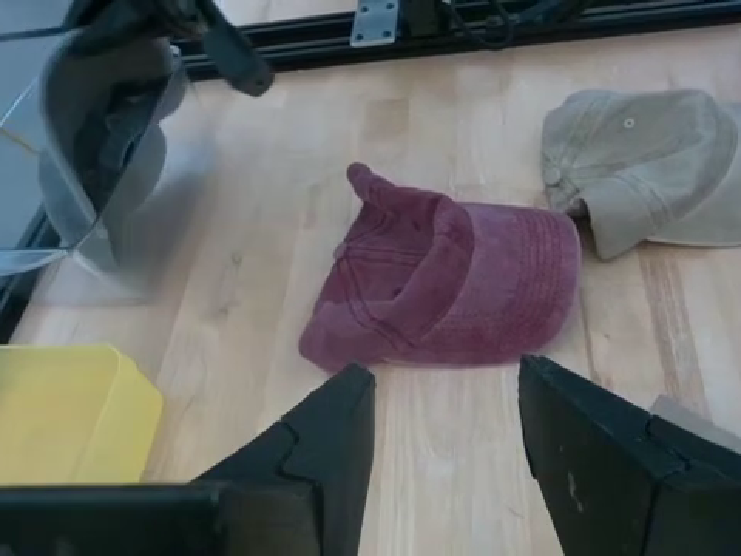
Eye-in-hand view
Relative to the photo, should the hat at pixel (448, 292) be pushed down or up so it arrives at the yellow bin at pixel (37, 416)?
down
Along the horizontal axis of the image, is the hat left or right of the yellow bin at pixel (37, 416)?
right
